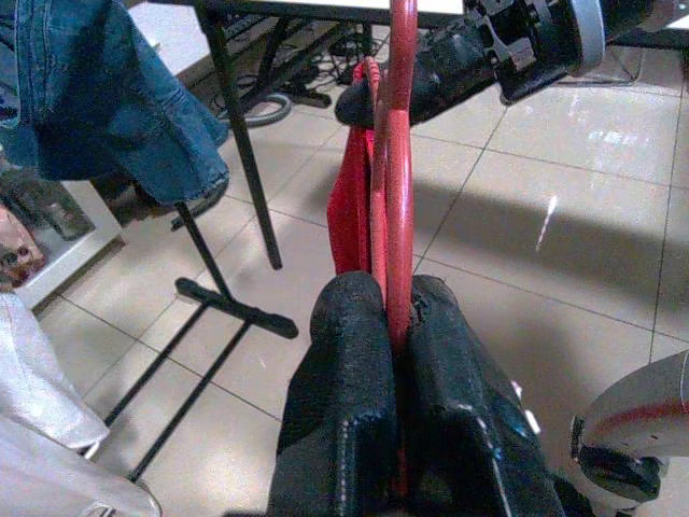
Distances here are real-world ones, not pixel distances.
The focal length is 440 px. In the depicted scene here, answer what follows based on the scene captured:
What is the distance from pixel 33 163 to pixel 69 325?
0.61 metres

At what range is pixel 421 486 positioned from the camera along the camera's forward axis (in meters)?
0.06

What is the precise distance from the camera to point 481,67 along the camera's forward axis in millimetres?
198

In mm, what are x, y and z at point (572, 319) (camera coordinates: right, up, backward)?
(521, -132, -1007)

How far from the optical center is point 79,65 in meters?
0.54

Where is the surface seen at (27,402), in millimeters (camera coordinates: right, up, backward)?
(-455, -198, -616)

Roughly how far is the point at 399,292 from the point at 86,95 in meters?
0.67

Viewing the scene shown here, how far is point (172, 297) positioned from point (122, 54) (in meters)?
0.74

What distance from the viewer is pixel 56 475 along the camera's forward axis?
608 mm

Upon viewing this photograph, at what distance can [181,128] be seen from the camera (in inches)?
22.75

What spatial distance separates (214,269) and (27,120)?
0.49 m

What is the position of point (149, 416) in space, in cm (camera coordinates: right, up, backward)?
(-43.9, -33.9, -95.7)

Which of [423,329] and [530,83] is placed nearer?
[423,329]

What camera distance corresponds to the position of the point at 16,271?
0.51 m

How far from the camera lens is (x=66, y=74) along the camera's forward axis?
0.54 m

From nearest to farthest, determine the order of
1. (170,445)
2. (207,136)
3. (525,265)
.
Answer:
(207,136) → (170,445) → (525,265)

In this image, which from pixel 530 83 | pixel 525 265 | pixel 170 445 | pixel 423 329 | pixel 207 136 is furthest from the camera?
pixel 525 265

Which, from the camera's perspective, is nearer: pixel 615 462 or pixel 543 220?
pixel 615 462

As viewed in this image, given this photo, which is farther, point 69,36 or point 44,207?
point 44,207

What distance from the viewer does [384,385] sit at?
0.06 meters

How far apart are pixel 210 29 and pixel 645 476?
870 millimetres

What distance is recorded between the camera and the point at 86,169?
0.72m

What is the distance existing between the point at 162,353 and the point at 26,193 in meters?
0.57
